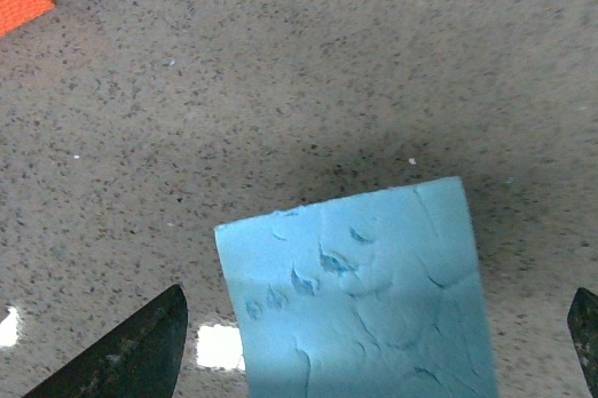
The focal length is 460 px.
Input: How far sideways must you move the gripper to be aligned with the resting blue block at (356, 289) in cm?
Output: 0.3 cm left, more or less.
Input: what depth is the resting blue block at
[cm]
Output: It's roughly 10.1 cm from the lens.
